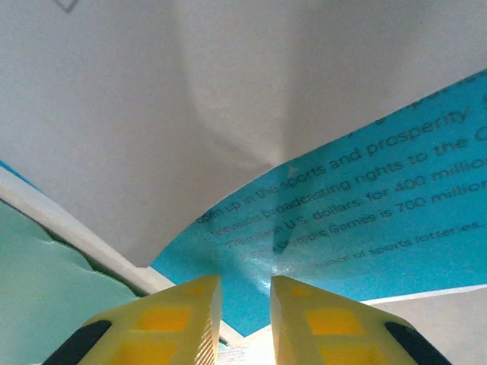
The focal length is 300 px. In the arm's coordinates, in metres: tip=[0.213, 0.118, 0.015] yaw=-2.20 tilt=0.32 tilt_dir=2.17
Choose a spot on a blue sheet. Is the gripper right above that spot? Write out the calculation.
Blue sheet: at (396, 198)
Where the gripper would land: (247, 282)
Offset right in the image ≈ 0.032 m
Offset up in the image ≈ 0.042 m
Image right, in the arm's axes = (cos(yaw), sin(yaw)) = (cos(-2.20), sin(-2.20)) = (-0.589, -0.808)
Image up, in the arm's axes = (-sin(yaw), cos(yaw)) = (0.808, -0.589)
Move = offset right × image right + offset up × image up = 0.032 × (-0.589, -0.808) + 0.042 × (0.808, -0.589) = (0.015, -0.051) m
Target = tip + move = (0.213, 0.118) + (0.015, -0.051) = (0.228, 0.067) m
Distance to move = √(0.015² + (-0.051)²) = 0.053 m
Lined up (within 0.02 m)? 0.053 ≥ 0.02, so no
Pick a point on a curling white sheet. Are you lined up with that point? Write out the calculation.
Curling white sheet: at (152, 114)
Where the gripper would land: (247, 282)
Offset right in the image ≈ -0.019 m
Offset up in the image ≈ 0.059 m
Image right, in the arm's axes = (cos(yaw), sin(yaw)) = (cos(-2.20), sin(-2.20)) = (-0.589, -0.808)
Image up, in the arm's axes = (-sin(yaw), cos(yaw)) = (0.808, -0.589)
Move = offset right × image right + offset up × image up = -0.019 × (-0.589, -0.808) + 0.059 × (0.808, -0.589) = (0.059, -0.019) m
Target = tip + move = (0.213, 0.118) + (0.059, -0.019) = (0.272, 0.099) m
Distance to move = √(0.059² + (-0.019)²) = 0.062 m
Lined up (within 0.02 m)? 0.062 ≥ 0.02, so no
